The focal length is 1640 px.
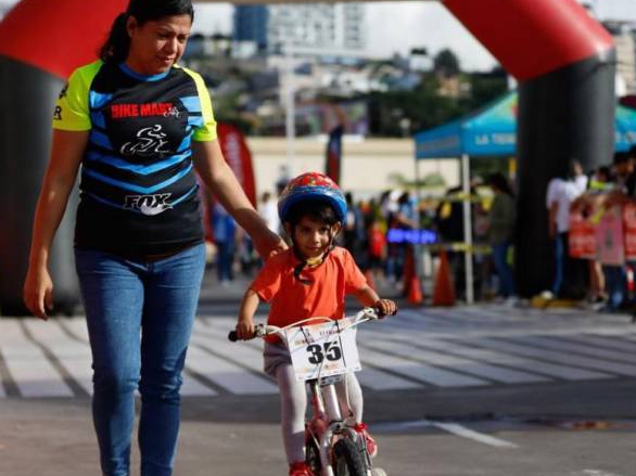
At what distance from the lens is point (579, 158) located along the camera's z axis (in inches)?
811

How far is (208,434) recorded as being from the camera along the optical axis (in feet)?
30.5

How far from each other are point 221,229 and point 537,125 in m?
10.5

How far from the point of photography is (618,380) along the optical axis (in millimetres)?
11836

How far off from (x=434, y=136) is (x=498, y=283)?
2408 millimetres

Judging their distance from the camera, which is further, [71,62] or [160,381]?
[71,62]

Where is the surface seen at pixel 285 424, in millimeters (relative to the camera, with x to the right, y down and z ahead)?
(-126, 735, 6453)

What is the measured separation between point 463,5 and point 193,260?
14616 millimetres

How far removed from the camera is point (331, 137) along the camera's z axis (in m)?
26.8

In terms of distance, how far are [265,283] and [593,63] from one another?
14.7 meters

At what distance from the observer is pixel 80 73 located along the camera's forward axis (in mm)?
5825

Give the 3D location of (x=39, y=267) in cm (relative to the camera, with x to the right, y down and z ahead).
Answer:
(-100, 10, 587)

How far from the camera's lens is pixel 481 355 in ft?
46.8

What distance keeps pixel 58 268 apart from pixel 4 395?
863 centimetres

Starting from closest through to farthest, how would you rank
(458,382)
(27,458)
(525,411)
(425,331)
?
(27,458) → (525,411) → (458,382) → (425,331)

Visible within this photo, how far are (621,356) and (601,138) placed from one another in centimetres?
735

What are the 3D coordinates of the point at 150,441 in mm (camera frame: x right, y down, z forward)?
(-613, 746, 5984)

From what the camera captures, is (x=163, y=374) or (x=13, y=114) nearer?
(x=163, y=374)

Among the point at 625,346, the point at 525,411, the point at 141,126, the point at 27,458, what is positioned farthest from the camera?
the point at 625,346

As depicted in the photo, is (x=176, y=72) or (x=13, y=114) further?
(x=13, y=114)

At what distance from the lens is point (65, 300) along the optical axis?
20.2 m

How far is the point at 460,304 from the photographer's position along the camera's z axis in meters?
22.9

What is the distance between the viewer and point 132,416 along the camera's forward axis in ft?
19.5
